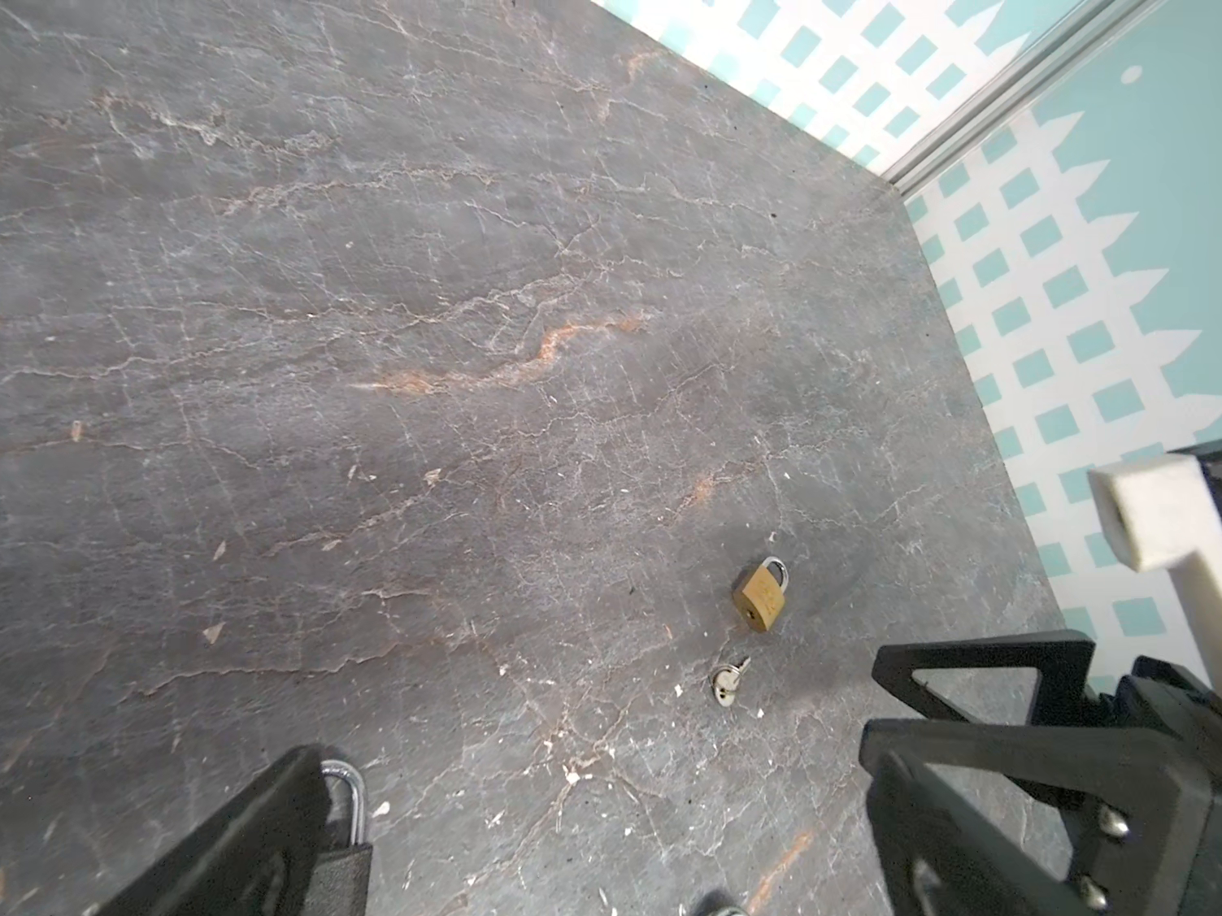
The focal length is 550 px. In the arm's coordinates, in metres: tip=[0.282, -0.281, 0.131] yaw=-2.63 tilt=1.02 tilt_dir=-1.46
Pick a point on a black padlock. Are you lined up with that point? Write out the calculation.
Black padlock: pixel (343, 875)
Where the gripper would land if lowered straight down: (402, 767)
Error right in the image ≈ -0.016 m
Error up in the image ≈ -0.025 m
Image right, in the arm's axes = (cos(yaw), sin(yaw)) = (cos(-2.63), sin(-2.63)) = (-0.872, -0.490)
Image up, in the arm's axes = (-sin(yaw), cos(yaw)) = (0.490, -0.872)
Move = error right · image right + error up · image up = -0.016 · (-0.872, -0.490) + (-0.025) · (0.490, -0.872) = (0.002, 0.030) m
Goal = tip + move = (0.282, -0.281) + (0.002, 0.030) = (0.284, -0.251) m
Distance to move = √(0.002² + 0.030²) = 0.030 m
Lined up (within 0.02 m)? 0.030 ≥ 0.02, so no
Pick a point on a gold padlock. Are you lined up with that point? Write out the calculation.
Gold padlock: pixel (760, 594)
Where the gripper would land if lowered straight down: (402, 767)
Error right in the image ≈ 0.174 m
Error up in the image ≈ 0.073 m
Image right, in the arm's axes = (cos(yaw), sin(yaw)) = (cos(-2.63), sin(-2.63)) = (-0.872, -0.490)
Image up, in the arm's axes = (-sin(yaw), cos(yaw)) = (0.490, -0.872)
Move = error right · image right + error up · image up = 0.174 · (-0.872, -0.490) + 0.073 · (0.490, -0.872) = (-0.116, -0.149) m
Goal = tip + move = (0.282, -0.281) + (-0.116, -0.149) = (0.166, -0.430) m
Distance to move = √((-0.116)² + (-0.149)²) = 0.189 m
Lined up (within 0.02 m)? 0.189 ≥ 0.02, so no
